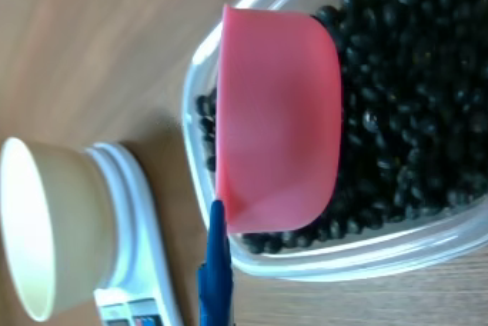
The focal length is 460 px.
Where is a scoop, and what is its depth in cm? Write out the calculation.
Position in the image: (278, 69)
Edge pixels: (218, 119), (340, 122)
Span in pixels = sqrt((340 - 218)^2 + (122 - 119)^2) = 122 px
Actual span: about 3.5 cm
Distance from the camera = focal length * actual span / span in pixels = 460 * 3.5 / 122 = 13.2 cm
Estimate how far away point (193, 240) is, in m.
0.39
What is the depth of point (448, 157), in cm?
17.0
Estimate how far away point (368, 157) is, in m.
0.19
